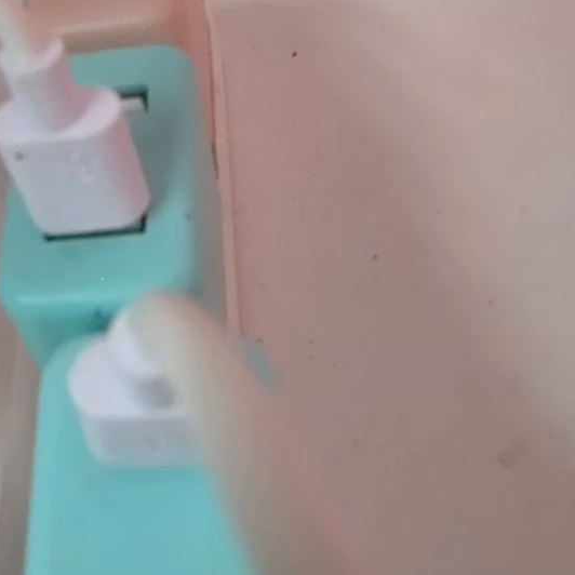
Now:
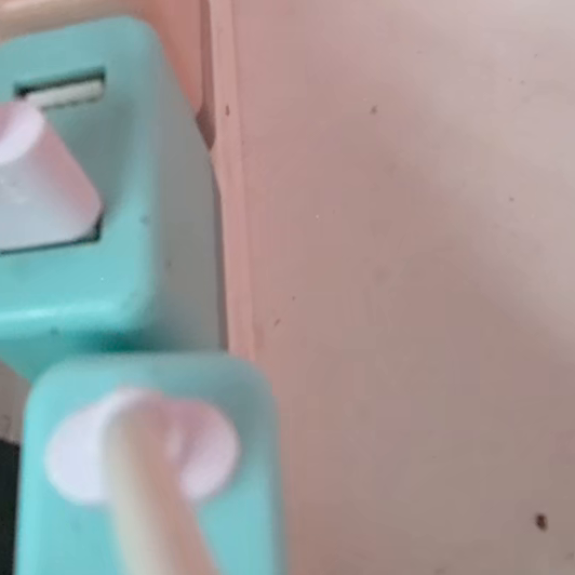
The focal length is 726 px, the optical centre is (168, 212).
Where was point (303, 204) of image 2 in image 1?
out of view
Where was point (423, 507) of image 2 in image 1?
out of view
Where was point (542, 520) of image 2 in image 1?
out of view
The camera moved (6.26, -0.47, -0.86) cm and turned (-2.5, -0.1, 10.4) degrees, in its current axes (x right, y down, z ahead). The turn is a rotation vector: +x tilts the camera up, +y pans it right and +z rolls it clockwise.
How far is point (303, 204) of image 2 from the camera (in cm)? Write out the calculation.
Same point in image 1: out of view, so can't triangulate
Estimated depth ~ 15.8 cm
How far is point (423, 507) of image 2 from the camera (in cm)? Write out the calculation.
Same point in image 1: out of view, so can't triangulate
Estimated depth ~ 12.7 cm
